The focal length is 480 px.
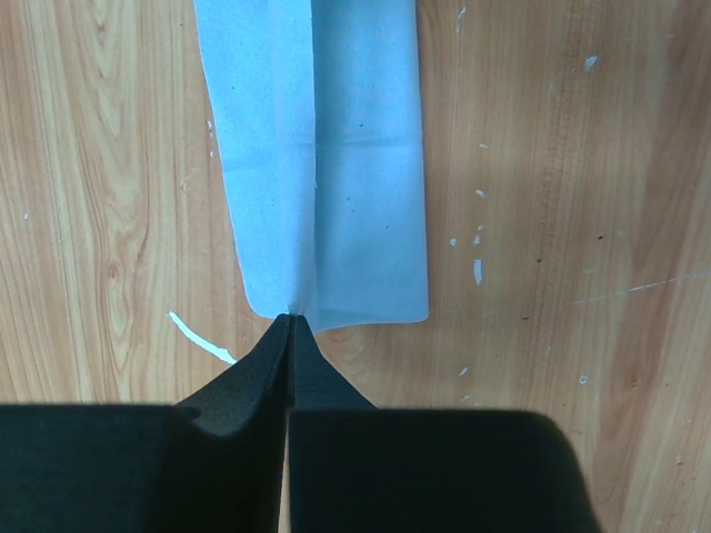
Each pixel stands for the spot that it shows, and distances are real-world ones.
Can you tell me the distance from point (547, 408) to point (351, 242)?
3.67 inches

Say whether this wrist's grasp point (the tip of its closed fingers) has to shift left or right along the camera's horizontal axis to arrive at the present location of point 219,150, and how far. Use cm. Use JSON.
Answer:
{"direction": "left", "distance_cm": 2.7}

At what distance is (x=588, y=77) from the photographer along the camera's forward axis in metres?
0.15

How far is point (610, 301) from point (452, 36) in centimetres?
10.0

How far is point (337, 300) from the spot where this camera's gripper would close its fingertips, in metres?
0.03

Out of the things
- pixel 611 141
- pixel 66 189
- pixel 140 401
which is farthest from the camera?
pixel 140 401

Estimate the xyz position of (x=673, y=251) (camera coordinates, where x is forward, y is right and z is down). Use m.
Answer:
(0.159, 0.099, -0.005)

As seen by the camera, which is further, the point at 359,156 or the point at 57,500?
the point at 359,156

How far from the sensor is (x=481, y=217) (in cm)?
16.1

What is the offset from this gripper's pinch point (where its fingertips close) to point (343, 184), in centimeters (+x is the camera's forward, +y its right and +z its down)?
(0.9, 1.6, -4.5)

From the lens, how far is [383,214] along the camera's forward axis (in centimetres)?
15.9

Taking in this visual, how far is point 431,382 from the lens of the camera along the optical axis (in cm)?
18.0

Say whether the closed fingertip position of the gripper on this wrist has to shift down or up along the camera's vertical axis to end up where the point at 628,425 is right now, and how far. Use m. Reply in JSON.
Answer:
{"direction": "down", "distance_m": 0.038}

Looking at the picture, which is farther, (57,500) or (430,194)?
(430,194)

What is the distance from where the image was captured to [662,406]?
6.87 inches

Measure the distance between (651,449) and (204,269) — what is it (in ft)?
0.57

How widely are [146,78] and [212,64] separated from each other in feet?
0.08

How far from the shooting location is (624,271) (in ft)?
0.53

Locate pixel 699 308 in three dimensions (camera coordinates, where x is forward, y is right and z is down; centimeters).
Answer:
(16.3, 11.0, 1.3)

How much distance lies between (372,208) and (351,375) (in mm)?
66

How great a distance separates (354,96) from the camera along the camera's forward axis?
0.15 m

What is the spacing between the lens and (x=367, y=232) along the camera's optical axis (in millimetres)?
161

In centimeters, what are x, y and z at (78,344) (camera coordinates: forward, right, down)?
(19.1, -11.7, 3.3)

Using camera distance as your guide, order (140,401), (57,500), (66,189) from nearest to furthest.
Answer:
(57,500)
(66,189)
(140,401)

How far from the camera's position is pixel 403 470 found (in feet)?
0.10

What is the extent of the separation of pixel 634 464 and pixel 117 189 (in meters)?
0.21
